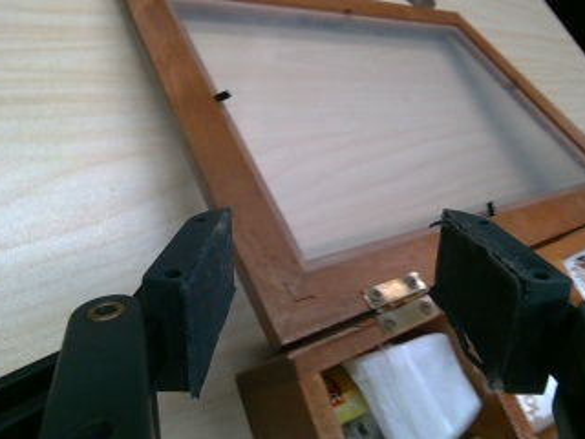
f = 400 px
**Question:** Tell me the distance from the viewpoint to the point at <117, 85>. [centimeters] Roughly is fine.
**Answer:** 18 centimeters, roughly.

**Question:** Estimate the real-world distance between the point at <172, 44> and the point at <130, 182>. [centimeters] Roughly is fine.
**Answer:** Around 6 centimeters.

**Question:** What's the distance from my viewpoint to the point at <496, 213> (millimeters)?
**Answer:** 171 millimeters.

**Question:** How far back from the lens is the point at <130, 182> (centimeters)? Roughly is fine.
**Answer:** The camera is 16 centimeters from the point at <130, 182>.

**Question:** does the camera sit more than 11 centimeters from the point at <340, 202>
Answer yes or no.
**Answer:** Yes

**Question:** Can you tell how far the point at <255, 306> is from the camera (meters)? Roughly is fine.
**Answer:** About 0.11 meters from the camera.

